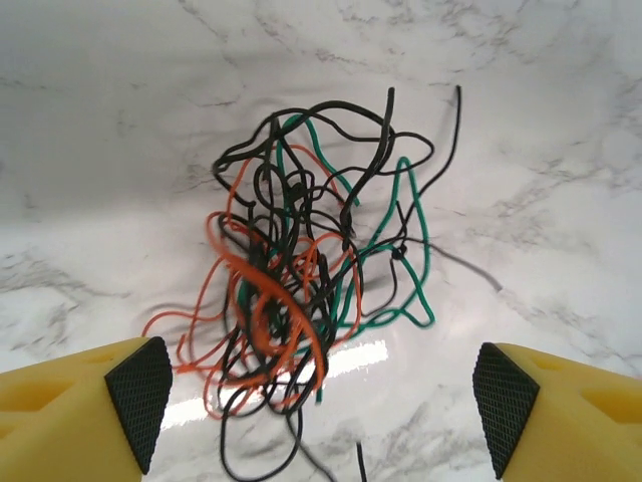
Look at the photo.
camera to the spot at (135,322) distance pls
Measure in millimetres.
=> Its depth is about 191 mm.
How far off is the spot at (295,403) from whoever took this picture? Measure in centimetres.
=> Depth: 22 cm.
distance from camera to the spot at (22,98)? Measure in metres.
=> Depth: 0.17 m.
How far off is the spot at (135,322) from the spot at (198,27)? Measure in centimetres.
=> approx 15 cm
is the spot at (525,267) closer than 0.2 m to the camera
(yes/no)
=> no
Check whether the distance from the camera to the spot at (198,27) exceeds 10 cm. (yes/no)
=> yes
